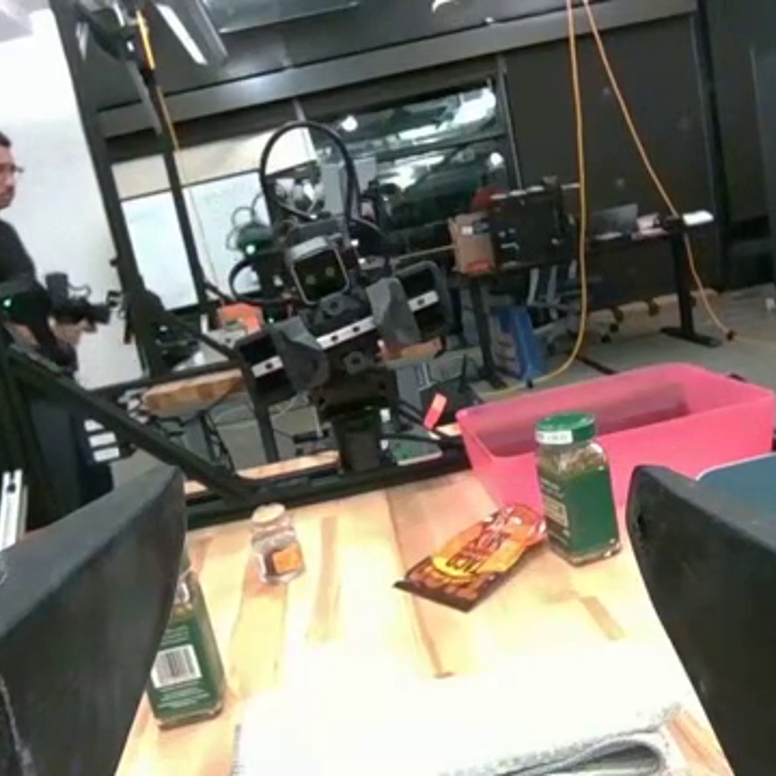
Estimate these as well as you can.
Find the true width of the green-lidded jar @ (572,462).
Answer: Around 48 mm, I'd say.
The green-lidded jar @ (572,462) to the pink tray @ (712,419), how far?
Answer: My estimate is 169 mm.
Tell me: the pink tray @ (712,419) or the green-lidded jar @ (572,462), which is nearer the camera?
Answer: The green-lidded jar is closest.
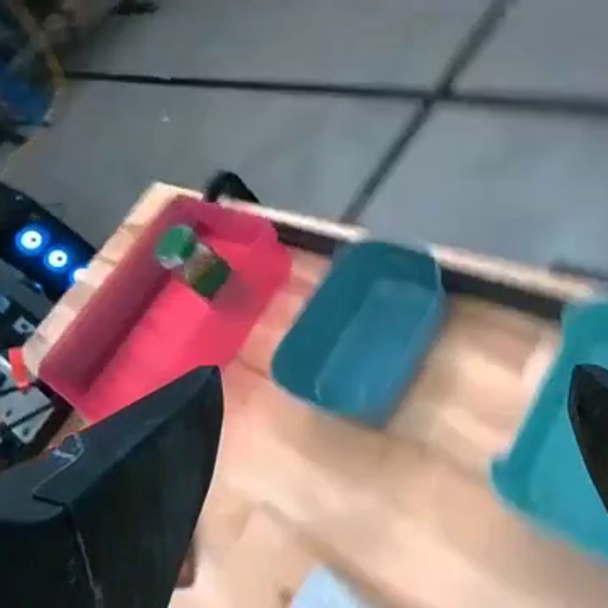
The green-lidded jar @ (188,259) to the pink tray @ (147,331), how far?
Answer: My estimate is 161 mm.
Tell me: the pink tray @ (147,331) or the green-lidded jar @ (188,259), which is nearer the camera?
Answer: The green-lidded jar is closest.
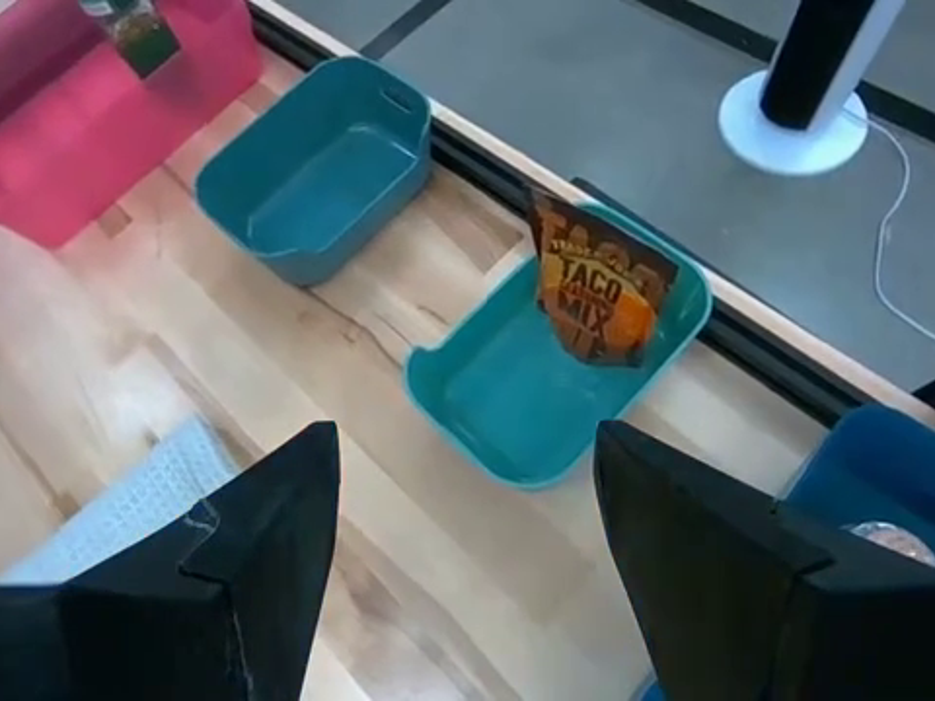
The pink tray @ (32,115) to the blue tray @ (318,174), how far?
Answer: My estimate is 299 mm.
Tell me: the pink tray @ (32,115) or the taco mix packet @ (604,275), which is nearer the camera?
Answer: The taco mix packet is closest.
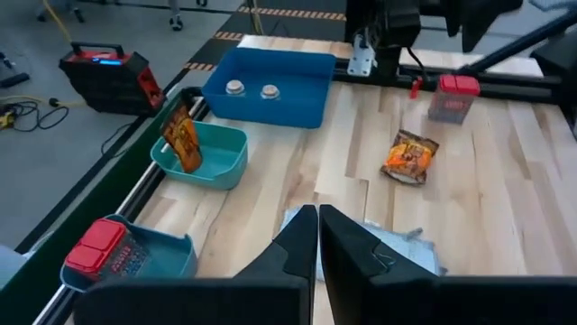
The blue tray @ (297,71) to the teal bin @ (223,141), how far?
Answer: My estimate is 272 mm.
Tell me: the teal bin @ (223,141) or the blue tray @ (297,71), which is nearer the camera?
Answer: The teal bin is closest.
